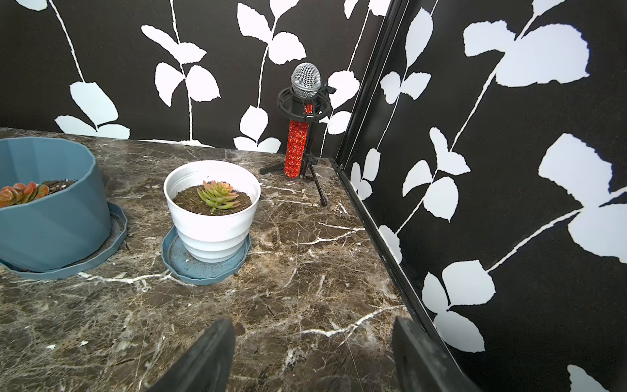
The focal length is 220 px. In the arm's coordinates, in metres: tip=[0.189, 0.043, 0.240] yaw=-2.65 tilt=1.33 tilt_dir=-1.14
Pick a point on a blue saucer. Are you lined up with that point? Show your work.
Blue saucer: at (199, 272)
Spot straight below the gripper: below the picture
Error right in the picture ≈ -0.127 m
Error up in the picture ≈ 0.153 m
Picture right, in the arm's axes = (cos(yaw), sin(yaw)) = (cos(-2.65), sin(-2.65)) = (-0.882, -0.472)
Picture up, in the arm's axes = (-sin(yaw), cos(yaw)) = (0.472, -0.882)
Move = error right × picture right + error up × picture up = -0.127 × (-0.882, -0.472) + 0.153 × (0.472, -0.882) = (0.184, -0.075) m
New position = tip + move = (0.189, 0.043) + (0.184, -0.075) = (0.373, -0.032) m
Length of the move = √(0.184² + (-0.075)²) = 0.199 m
Lined up (within 0.02 m)? 0.199 ≥ 0.02, so no
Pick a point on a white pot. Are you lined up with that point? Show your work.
White pot: at (212, 236)
Spot straight below the gripper: below the picture
Error right in the picture ≈ -0.104 m
Error up in the picture ≈ 0.160 m
Picture right, in the arm's axes = (cos(yaw), sin(yaw)) = (cos(-2.65), sin(-2.65)) = (-0.882, -0.472)
Picture up, in the arm's axes = (-sin(yaw), cos(yaw)) = (0.472, -0.882)
Move = error right × picture right + error up × picture up = -0.104 × (-0.882, -0.472) + 0.160 × (0.472, -0.882) = (0.167, -0.092) m
New position = tip + move = (0.189, 0.043) + (0.167, -0.092) = (0.356, -0.049) m
Length of the move = √(0.167² + (-0.092)²) = 0.191 m
Lined up (within 0.02 m)? 0.191 ≥ 0.02, so no
